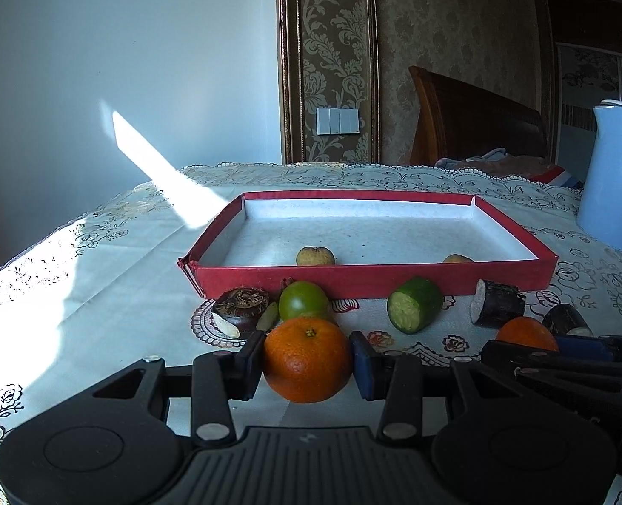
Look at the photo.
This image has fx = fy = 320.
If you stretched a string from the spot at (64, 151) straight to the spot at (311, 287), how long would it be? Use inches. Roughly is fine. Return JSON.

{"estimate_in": 35}

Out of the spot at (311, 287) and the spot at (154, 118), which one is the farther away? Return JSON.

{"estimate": "spot at (154, 118)"}

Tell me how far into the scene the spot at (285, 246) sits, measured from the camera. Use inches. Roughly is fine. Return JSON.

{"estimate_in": 13}

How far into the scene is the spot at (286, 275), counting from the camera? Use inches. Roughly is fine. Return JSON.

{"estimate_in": 9}

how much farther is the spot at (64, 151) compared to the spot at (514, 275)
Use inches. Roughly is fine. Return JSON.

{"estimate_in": 17}

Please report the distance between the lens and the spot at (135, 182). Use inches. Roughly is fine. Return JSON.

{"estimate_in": 32}

